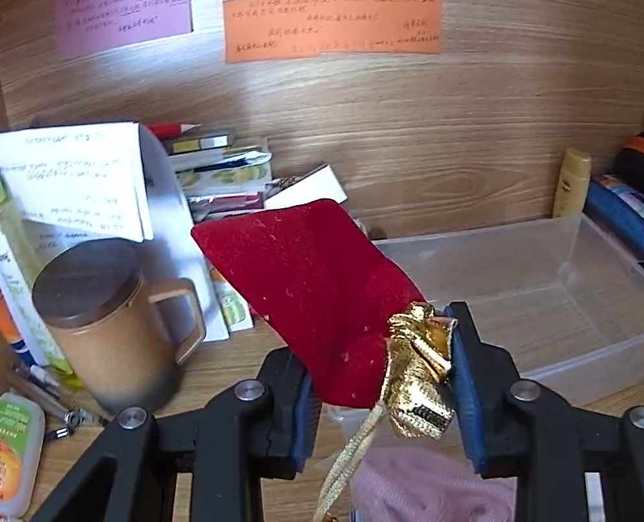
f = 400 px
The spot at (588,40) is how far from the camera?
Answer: 0.334 m.
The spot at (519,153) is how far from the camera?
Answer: 0.415 m.
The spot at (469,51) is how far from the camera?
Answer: 0.344 m.
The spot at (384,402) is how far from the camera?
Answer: 0.095 m.
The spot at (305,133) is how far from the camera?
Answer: 0.381 m.
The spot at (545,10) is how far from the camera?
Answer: 0.316 m.
